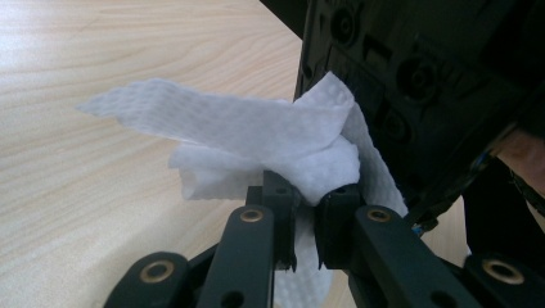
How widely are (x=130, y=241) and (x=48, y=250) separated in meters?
0.03

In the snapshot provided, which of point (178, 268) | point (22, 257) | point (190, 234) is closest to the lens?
point (178, 268)

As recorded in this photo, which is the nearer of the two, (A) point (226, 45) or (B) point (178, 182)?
(B) point (178, 182)

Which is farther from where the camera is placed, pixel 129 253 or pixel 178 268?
pixel 129 253

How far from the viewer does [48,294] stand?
11.5cm

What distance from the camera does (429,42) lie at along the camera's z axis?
0.248 feet

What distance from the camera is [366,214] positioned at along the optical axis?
7.1 centimetres

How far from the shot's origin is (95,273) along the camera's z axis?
12.7 centimetres

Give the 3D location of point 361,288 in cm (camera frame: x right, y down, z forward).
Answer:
(2.2, 3.3, 6.9)

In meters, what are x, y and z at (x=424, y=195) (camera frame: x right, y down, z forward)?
(0.051, 0.014, 0.093)

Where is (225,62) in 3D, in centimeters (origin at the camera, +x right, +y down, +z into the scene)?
(-4.9, -9.6, 29.2)

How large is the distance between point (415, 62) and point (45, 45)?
0.23 m

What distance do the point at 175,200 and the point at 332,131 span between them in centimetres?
11.7

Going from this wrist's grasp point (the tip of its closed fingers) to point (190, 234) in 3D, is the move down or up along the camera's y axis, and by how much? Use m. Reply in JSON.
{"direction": "down", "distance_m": 0.039}

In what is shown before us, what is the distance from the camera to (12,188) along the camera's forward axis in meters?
0.13

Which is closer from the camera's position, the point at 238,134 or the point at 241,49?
the point at 238,134

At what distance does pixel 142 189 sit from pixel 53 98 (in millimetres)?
78

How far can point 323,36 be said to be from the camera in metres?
0.09

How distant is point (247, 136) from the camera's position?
0.09 metres

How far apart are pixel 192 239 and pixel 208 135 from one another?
0.09 metres

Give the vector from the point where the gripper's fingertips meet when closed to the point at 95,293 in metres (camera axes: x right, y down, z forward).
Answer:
(-0.088, 0.054, 0.009)

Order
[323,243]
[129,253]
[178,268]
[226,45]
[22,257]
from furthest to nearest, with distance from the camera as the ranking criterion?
1. [226,45]
2. [129,253]
3. [22,257]
4. [323,243]
5. [178,268]

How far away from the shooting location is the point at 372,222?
2.64 inches

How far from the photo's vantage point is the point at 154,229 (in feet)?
0.50

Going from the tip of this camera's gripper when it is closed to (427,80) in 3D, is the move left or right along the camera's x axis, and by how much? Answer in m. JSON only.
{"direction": "right", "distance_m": 0.030}

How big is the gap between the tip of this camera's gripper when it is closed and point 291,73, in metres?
0.27

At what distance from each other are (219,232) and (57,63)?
0.15 meters
